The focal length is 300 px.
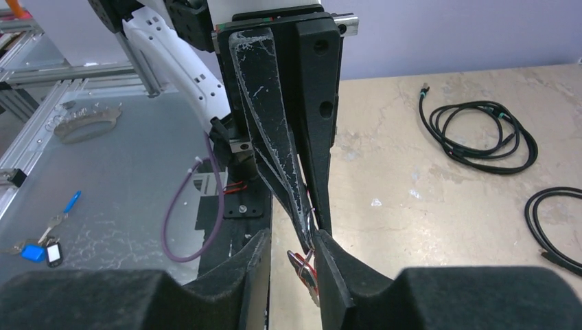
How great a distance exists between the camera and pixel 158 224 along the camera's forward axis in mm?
514

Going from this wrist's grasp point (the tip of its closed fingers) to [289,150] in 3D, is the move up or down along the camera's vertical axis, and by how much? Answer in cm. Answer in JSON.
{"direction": "up", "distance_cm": 3.6}

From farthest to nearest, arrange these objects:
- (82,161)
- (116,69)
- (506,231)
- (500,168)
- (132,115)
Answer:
(116,69)
(132,115)
(82,161)
(500,168)
(506,231)

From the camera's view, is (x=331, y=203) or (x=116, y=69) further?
(x=116, y=69)

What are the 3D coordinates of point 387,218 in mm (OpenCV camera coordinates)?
(150, 81, 493)

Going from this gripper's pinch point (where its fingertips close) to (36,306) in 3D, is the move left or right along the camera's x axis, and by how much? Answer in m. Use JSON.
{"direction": "left", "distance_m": 0.026}

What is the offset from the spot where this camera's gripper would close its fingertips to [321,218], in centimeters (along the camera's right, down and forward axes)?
(1.6, 0.2, 2.2)

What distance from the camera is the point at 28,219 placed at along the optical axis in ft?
1.775

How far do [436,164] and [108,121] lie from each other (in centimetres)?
71.2

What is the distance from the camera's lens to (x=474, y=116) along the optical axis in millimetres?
609

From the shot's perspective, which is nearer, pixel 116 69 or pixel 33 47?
pixel 116 69

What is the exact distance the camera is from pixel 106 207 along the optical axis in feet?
1.783

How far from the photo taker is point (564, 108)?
23.74 inches

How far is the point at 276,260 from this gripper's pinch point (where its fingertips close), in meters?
0.341

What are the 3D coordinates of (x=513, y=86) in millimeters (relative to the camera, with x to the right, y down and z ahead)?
(481, -182, 653)

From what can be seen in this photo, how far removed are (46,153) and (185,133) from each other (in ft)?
1.006

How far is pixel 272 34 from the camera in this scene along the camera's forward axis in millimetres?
142

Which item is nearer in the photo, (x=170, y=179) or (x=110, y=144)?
(x=170, y=179)

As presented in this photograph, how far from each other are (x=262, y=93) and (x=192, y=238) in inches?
15.88

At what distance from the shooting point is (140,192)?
0.558 m

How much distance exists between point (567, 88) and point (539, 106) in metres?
0.096

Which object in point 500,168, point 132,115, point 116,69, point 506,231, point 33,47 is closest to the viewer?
point 506,231

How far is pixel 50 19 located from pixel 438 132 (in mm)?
1000

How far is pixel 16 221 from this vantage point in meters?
0.542

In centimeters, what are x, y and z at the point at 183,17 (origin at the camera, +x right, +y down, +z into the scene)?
(-10.0, -13.4, 26.1)

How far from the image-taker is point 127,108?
705 millimetres

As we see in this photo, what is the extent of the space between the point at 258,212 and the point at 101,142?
40.6 cm
